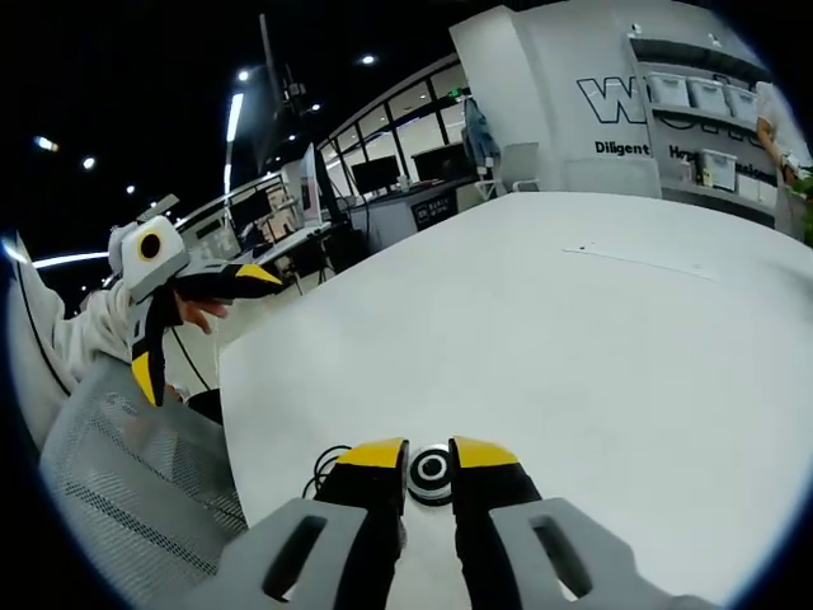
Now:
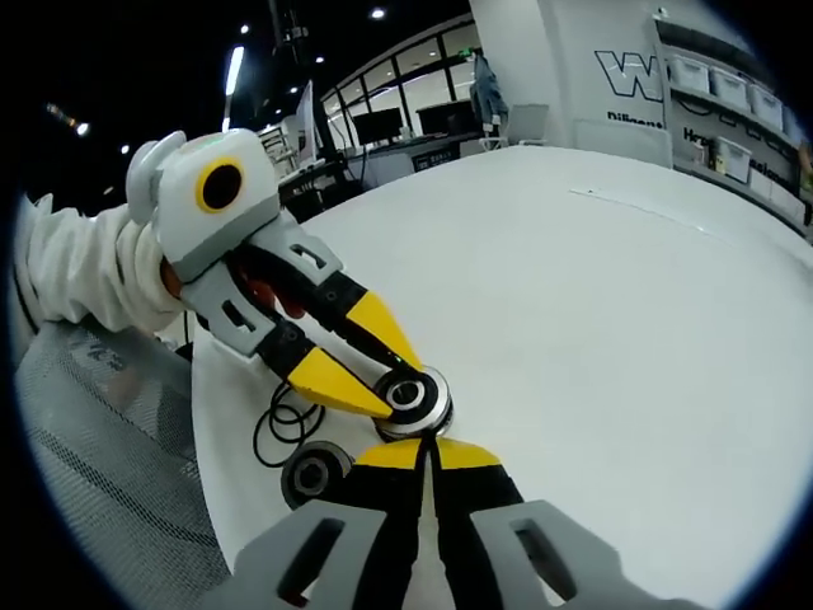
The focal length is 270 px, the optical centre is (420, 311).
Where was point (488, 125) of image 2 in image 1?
[482, 168]
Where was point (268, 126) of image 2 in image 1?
[269, 173]
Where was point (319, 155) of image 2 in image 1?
[324, 215]
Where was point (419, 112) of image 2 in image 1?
[414, 158]
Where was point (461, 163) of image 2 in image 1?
[457, 221]
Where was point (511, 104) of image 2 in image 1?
[502, 145]
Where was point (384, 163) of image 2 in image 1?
[384, 213]
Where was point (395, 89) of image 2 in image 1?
[389, 134]
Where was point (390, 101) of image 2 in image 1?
[386, 147]
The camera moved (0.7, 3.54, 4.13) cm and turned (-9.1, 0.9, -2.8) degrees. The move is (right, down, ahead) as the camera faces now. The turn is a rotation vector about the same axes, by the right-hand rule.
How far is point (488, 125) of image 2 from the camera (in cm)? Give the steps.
Match in image 1: (482, 168)
Lens distortion: too large to triangulate
Depth by eye ≈ 194.7 cm
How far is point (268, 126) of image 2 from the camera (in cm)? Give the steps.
Match in image 1: (269, 173)
Lens distortion: too large to triangulate
Depth by eye ≈ 371.2 cm
